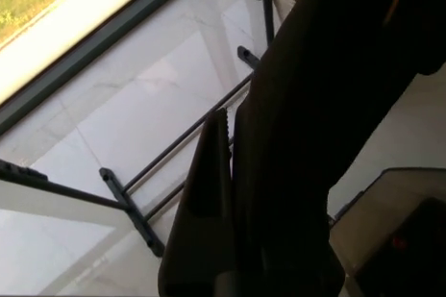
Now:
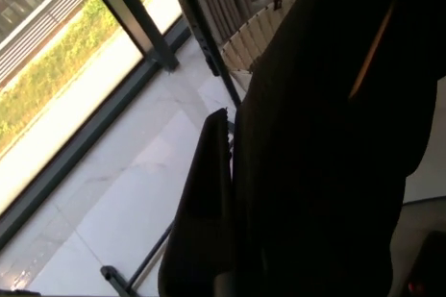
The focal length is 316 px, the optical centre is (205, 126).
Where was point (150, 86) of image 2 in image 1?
out of view
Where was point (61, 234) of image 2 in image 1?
[64, 131]
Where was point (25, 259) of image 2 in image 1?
[25, 148]
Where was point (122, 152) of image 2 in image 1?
[135, 63]
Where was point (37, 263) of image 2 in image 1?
[36, 153]
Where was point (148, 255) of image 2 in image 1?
[146, 166]
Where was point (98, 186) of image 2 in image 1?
[106, 93]
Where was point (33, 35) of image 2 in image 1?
out of view
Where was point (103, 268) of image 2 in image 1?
[102, 170]
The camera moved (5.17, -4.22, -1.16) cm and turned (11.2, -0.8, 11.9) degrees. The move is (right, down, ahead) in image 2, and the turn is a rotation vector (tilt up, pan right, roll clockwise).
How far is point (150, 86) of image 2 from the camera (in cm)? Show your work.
In image 1: out of view, so can't triangulate
Depth by eye ~ 119.8 cm
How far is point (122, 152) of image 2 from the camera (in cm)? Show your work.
In image 1: (135, 63)
Lens distortion: small
Corrected for the turn = (135, 63) rotated by (-11.2, 0.8, -11.9) degrees = (136, 140)
Shift in x = 136 - 122 = 14 px
Pixels from centre = 136 - 205 = -69 px
Depth = (focal length * move right - pixels from centre * move ahead) / shift = (316 * 5.17 - (-69) * (-1.16)) / 14 = (1633.72 - 80.04) / 14 = 1553.68 / 14 = 111.0 cm
